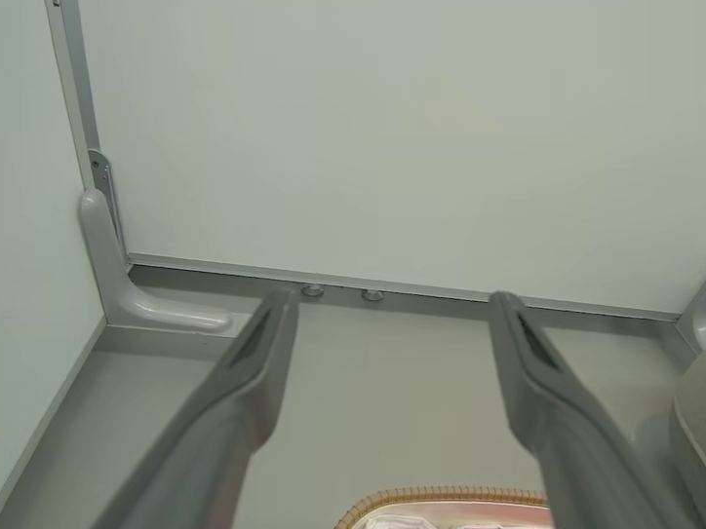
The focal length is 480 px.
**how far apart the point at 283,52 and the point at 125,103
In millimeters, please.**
~204 mm.

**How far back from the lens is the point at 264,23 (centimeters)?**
~54.0 cm.

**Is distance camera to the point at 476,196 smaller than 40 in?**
Yes.

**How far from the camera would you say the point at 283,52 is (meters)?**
~0.557 m.

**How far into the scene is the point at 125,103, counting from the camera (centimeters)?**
~58.9 cm.

